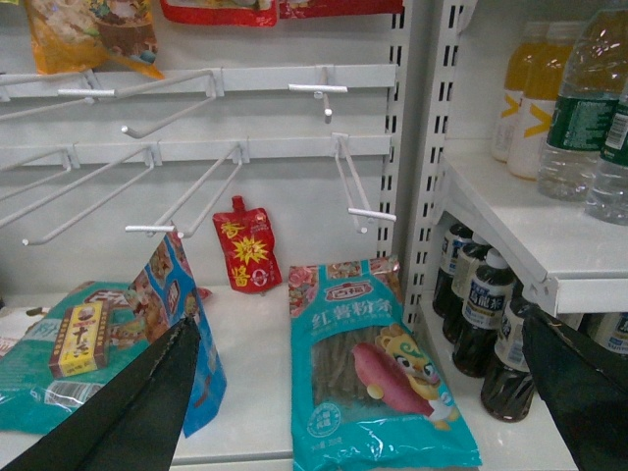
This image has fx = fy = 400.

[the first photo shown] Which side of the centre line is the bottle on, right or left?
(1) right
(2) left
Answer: (1) right
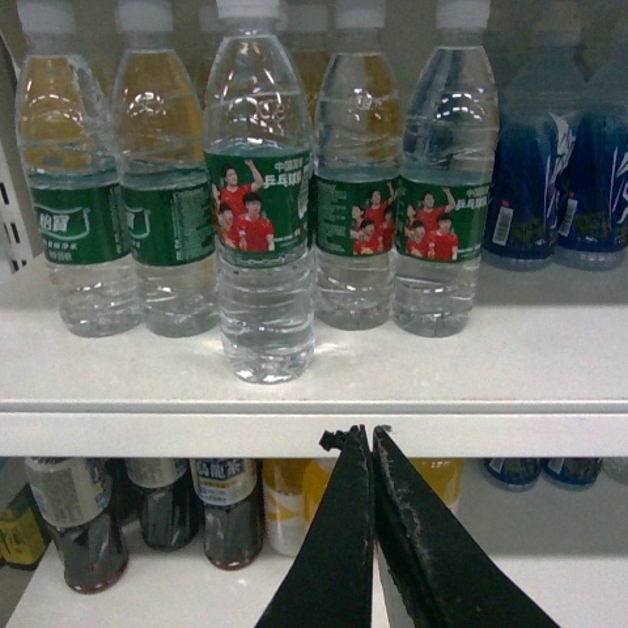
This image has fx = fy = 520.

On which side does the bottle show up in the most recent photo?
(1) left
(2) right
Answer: (1) left
